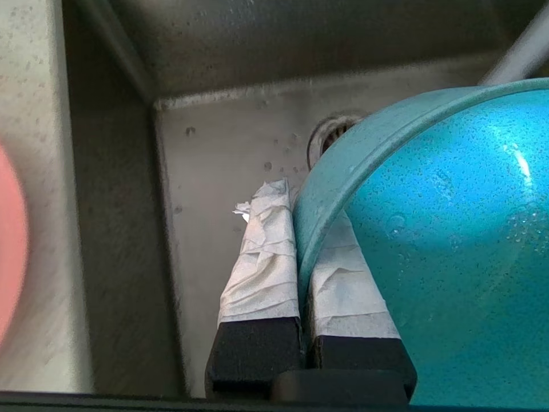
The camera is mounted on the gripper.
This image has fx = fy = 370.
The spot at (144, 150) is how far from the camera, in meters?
0.389
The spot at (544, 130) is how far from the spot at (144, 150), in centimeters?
35.0
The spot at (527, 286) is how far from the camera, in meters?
0.143
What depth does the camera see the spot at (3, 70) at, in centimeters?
22.4
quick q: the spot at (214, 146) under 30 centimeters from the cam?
No
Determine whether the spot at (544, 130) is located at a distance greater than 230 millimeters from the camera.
No
